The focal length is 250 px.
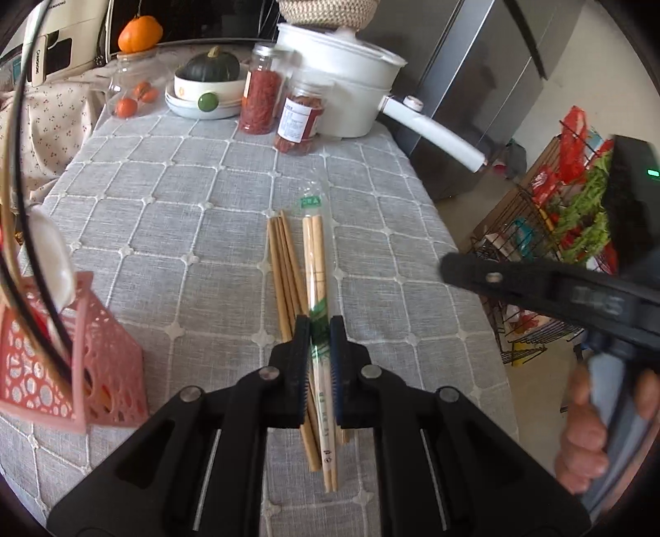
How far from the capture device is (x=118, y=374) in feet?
0.333

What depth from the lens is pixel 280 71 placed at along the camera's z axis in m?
0.286

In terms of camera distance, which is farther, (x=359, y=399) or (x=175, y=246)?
(x=175, y=246)

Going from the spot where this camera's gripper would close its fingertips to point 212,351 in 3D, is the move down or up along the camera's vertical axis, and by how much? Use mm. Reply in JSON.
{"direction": "down", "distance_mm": 35}

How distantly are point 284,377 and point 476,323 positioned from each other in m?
0.281

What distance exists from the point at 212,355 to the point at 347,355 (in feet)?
0.426

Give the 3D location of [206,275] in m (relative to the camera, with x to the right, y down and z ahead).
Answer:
(-0.100, 0.014, 0.209)

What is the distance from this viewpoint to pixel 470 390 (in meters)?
0.208

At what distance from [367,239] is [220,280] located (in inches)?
6.69

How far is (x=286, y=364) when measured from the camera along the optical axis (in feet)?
0.276

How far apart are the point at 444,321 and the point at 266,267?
20.1 cm

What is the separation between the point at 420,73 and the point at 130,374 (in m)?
0.686

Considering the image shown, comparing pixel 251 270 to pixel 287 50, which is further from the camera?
pixel 287 50

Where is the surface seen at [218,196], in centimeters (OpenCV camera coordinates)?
(-11.5, -7.3, 26.6)

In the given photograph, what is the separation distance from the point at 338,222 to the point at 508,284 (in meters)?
0.218

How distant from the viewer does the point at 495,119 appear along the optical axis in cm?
62.4

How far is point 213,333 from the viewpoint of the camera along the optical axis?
0.600ft

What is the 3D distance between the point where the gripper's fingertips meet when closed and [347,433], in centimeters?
10.7

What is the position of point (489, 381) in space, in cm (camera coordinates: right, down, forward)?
(19.6, 14.0, 21.9)

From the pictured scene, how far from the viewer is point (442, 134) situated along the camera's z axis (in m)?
0.349

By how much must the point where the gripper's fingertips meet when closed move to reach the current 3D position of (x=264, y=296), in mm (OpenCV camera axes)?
(-47, -4, 85)

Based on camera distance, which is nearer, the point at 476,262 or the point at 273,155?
the point at 476,262

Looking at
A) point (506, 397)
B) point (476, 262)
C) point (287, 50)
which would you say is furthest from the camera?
point (287, 50)

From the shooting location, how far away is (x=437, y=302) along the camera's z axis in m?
0.268

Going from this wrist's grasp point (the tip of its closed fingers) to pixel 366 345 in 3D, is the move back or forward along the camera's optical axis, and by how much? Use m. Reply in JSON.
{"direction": "forward", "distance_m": 0.085}

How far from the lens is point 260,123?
0.346 m

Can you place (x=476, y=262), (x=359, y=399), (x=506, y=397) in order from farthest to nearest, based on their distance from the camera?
(x=506, y=397), (x=476, y=262), (x=359, y=399)
